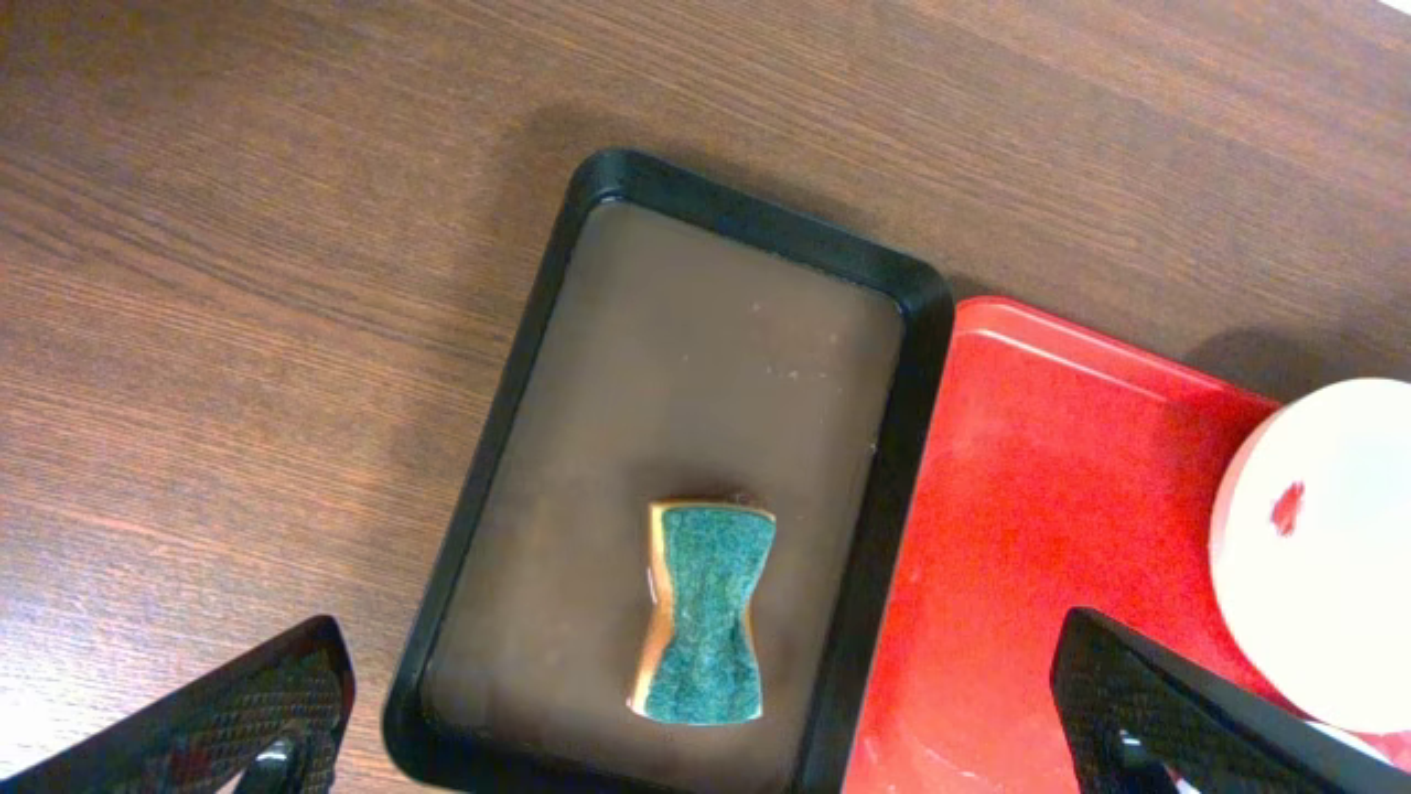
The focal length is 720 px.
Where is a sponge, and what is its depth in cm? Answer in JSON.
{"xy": [713, 537], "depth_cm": 30.9}
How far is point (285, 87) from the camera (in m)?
0.327
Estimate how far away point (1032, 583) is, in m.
0.367
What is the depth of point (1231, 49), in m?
0.451
